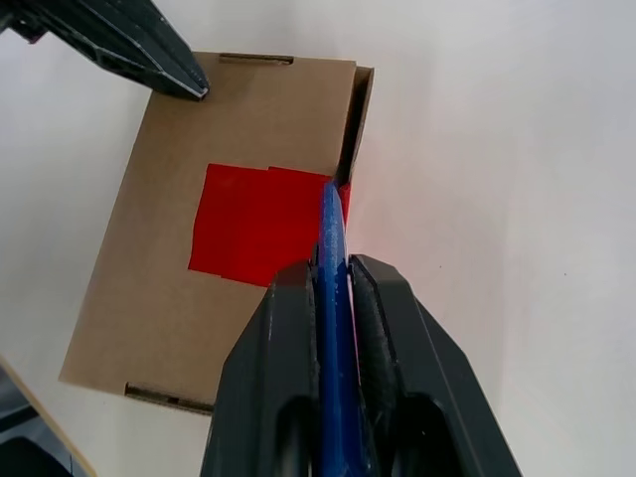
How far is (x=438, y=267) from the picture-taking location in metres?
0.195

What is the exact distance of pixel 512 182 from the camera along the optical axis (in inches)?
7.97

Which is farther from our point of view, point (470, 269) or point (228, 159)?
point (470, 269)

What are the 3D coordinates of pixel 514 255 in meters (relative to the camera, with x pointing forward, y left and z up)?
(0.192, -0.101, -0.009)

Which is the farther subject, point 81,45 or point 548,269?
point 548,269

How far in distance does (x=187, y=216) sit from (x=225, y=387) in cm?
9.1

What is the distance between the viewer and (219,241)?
13.5cm

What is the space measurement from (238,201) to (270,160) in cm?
1.9

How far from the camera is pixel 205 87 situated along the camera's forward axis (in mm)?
150

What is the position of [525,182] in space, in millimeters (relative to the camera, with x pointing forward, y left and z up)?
(202, -111, 29)

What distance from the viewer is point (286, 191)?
0.454 ft

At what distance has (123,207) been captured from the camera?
5.68 inches

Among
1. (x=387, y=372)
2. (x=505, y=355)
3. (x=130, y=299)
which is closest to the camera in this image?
(x=387, y=372)

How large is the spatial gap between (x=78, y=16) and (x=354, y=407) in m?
0.142

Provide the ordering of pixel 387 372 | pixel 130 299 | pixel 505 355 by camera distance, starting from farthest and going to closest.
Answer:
1. pixel 505 355
2. pixel 130 299
3. pixel 387 372

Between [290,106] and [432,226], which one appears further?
[432,226]

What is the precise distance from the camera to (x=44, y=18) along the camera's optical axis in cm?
12.9

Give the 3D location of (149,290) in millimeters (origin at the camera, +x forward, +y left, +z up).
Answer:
(132, 55, -18)

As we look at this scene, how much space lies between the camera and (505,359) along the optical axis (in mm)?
181

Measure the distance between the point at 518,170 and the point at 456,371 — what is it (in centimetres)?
17.6

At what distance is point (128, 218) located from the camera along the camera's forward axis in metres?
0.143

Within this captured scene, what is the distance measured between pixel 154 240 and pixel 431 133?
6.11 inches
